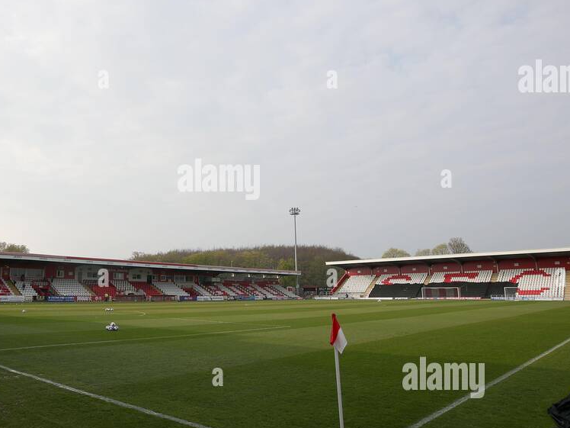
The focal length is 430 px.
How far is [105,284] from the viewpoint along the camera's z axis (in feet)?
181

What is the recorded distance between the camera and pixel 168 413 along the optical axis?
6.39m

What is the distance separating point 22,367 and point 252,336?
8.82 m

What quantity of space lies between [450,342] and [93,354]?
37.6ft

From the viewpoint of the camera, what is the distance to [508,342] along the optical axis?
15.9 meters

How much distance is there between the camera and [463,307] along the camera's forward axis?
40.1 m

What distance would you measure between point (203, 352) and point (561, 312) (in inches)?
1140

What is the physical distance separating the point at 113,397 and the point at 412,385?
566cm

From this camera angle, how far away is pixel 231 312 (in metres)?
32.0

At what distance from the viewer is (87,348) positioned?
1245cm

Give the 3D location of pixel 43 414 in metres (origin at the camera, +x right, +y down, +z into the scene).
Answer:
(-3.60, 2.99, 5.96)

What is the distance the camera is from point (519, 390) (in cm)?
890

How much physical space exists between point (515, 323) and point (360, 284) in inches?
2112

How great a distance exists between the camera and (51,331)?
53.9 feet

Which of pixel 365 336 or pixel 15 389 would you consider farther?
pixel 365 336

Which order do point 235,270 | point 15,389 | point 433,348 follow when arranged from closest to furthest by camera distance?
point 15,389
point 433,348
point 235,270

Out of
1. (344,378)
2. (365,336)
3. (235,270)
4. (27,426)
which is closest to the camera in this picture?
(27,426)

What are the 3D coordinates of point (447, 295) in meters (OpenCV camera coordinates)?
(22.40, 11.70, 66.33)

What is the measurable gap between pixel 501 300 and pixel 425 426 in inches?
2065

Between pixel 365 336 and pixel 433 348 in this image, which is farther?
pixel 365 336

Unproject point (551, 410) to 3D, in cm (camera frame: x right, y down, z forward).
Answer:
(393, 299, 730)

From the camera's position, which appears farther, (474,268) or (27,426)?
(474,268)

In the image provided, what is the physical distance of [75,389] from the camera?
296 inches
